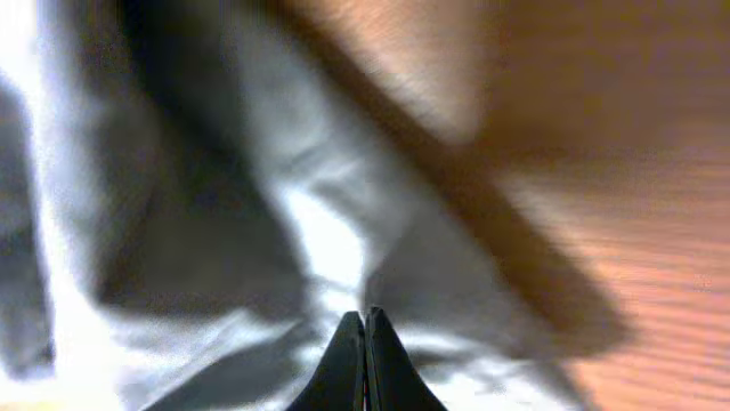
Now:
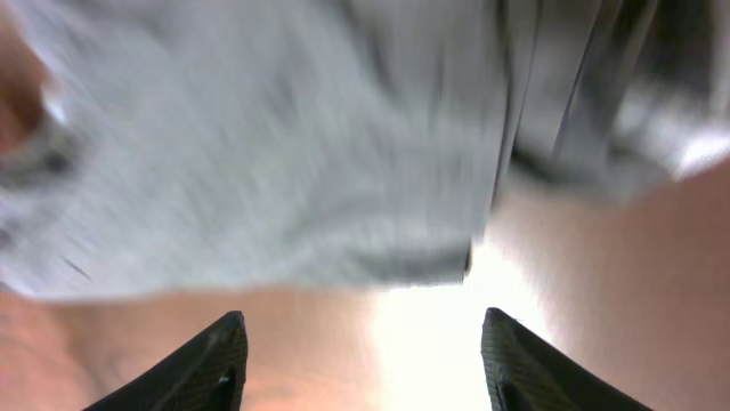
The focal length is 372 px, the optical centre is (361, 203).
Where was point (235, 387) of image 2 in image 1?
on the gripper
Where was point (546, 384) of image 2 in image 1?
on the gripper
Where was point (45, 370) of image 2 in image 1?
out of view
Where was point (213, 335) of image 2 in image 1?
on the gripper
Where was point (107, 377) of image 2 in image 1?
out of view
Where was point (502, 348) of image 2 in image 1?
on the gripper
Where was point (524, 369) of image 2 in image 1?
on the gripper
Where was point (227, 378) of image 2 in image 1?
on the gripper
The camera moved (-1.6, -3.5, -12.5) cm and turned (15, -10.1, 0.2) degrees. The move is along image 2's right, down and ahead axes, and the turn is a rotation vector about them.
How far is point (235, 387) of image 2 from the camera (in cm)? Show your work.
Match in image 1: it moves with the camera, so can't triangulate
Depth ≈ 8.7 cm
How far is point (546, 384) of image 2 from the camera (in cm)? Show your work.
Match in image 1: it moves with the camera, so can't triangulate
Depth ≈ 6.2 cm
